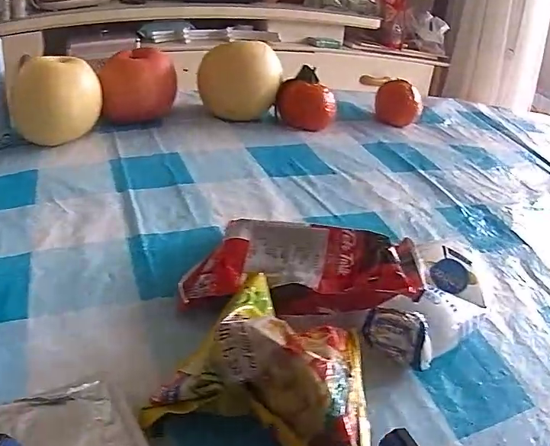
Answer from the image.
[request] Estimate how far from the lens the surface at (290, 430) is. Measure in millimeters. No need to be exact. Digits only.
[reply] 136
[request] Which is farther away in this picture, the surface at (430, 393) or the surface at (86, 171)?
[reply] surface at (86, 171)
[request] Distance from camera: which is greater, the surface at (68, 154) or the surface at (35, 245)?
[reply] surface at (68, 154)
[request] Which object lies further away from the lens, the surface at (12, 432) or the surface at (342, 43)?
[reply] surface at (342, 43)
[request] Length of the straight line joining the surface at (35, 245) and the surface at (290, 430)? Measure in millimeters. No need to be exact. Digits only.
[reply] 187
